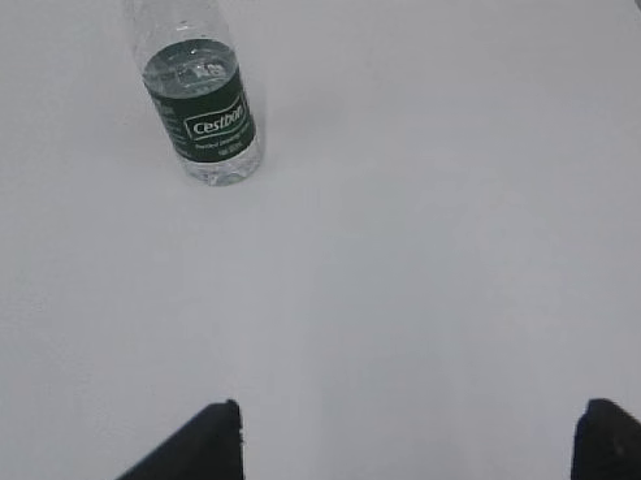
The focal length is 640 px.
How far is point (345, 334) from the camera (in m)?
0.381
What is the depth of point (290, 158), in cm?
46.5
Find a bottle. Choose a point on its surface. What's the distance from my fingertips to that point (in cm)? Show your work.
Where the fingertips would meet: pixel (402, 421), depth ≈ 12.1 cm
Bottle: pixel (202, 104), depth ≈ 38.9 cm
Ahead = object depth - fingertip depth = 38.9 - 12.1 = 26.8 cm
Right of the fingertips ≈ -12.4 cm
Down from the fingertips ≈ -13.7 cm
Straight-line distance = √(ahead² + right² + down²) = √(26.8² + (-12.4)² + (-13.7)²) = 32.6 cm
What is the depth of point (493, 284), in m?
0.400
